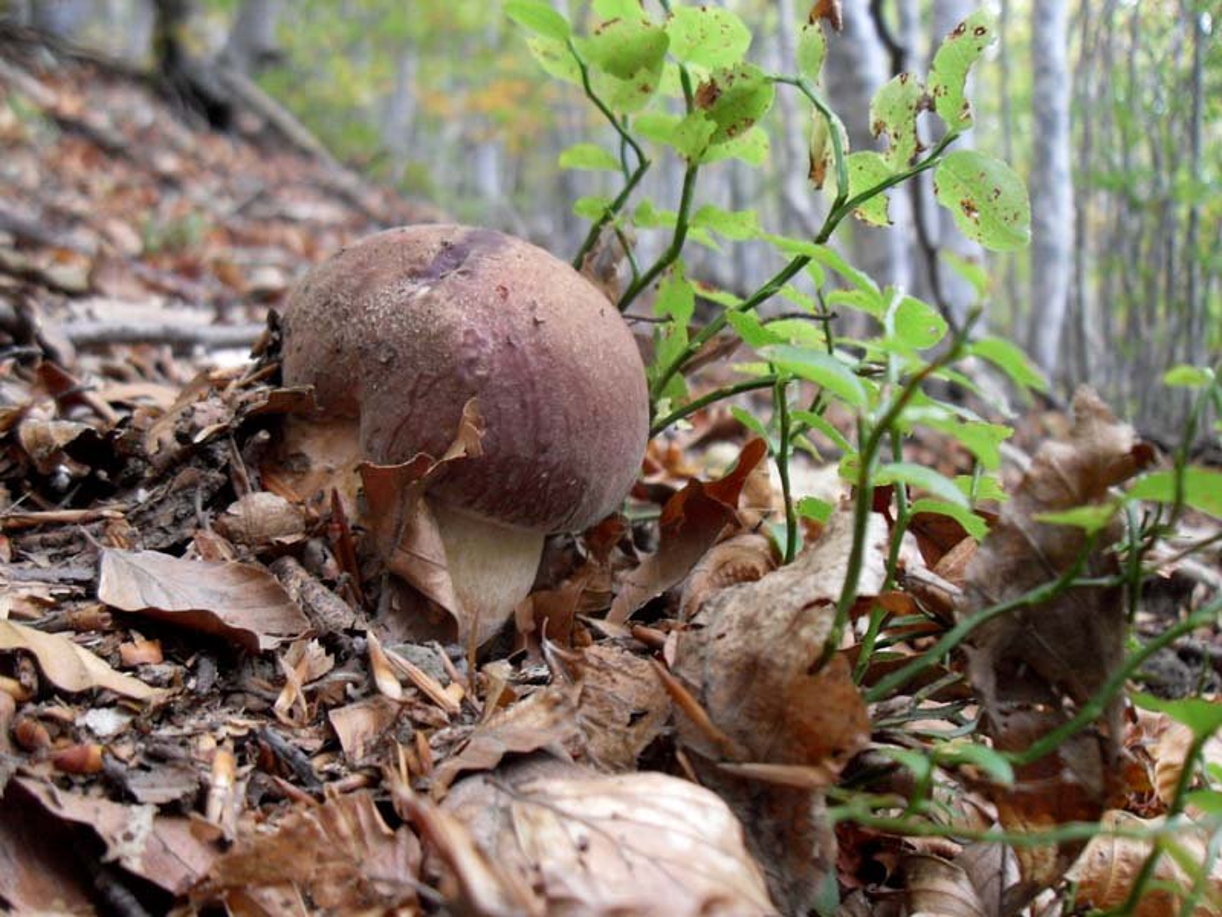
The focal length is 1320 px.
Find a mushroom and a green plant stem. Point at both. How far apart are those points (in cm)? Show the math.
Mushroom: pixel (497, 356), depth ≈ 27.3 cm
Green plant stem: pixel (866, 485), depth ≈ 20.7 cm
Gap across the image ≈ 6.8 cm
Depth gap = 27.3 - 20.7 = 6.6 cm
Total distance = √(gap across the image² + depth gap²) = √(6.8² + 6.6²) = 9.5 cm
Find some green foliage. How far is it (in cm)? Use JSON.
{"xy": [984, 199], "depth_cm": 26.0}
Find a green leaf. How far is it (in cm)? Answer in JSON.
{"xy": [958, 68], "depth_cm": 25.9}
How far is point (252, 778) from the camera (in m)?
0.238
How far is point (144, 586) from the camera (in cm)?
26.8
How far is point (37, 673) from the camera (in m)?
0.245
